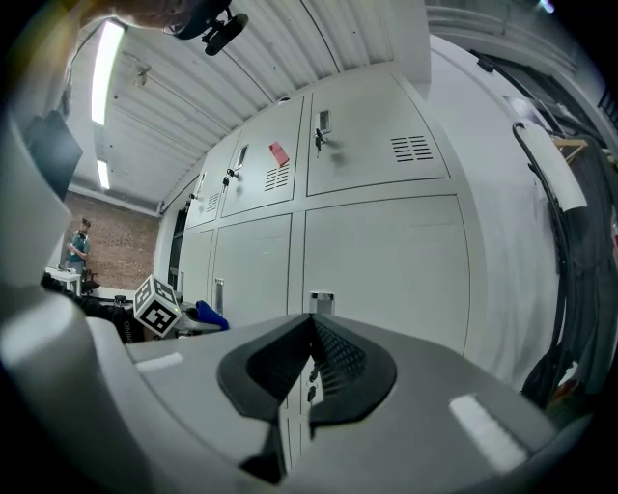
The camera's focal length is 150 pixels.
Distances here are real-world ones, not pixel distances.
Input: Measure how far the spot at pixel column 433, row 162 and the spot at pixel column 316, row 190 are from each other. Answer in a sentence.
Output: The spot at pixel column 433, row 162 and the spot at pixel column 316, row 190 sit about 220 mm from each other.
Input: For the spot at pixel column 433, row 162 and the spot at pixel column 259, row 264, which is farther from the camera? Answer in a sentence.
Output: Measured from the camera, the farther of the spot at pixel column 433, row 162 and the spot at pixel column 259, row 264 is the spot at pixel column 259, row 264.
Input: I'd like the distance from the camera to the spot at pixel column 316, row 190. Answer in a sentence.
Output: From where the picture was taken, the spot at pixel column 316, row 190 is about 272 mm away.
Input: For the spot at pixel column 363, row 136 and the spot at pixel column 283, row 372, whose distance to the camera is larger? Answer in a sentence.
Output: Of the pair the spot at pixel column 363, row 136 and the spot at pixel column 283, row 372, the one farther out is the spot at pixel column 363, row 136.
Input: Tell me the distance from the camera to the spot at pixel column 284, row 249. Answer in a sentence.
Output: The z-distance from the camera to the spot at pixel column 284, row 249 is 276 mm.
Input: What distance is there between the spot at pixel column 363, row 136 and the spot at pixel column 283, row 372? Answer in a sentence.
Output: The direct distance between the spot at pixel column 363, row 136 and the spot at pixel column 283, row 372 works out to 372 mm.
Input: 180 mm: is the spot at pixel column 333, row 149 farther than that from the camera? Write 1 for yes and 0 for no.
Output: 1
